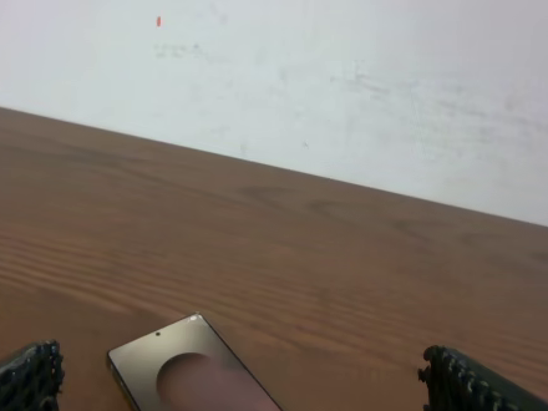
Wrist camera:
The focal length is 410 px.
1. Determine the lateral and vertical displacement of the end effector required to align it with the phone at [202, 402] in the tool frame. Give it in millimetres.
left by 32 mm, down by 143 mm
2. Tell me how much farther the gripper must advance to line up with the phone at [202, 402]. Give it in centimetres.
11.1 cm
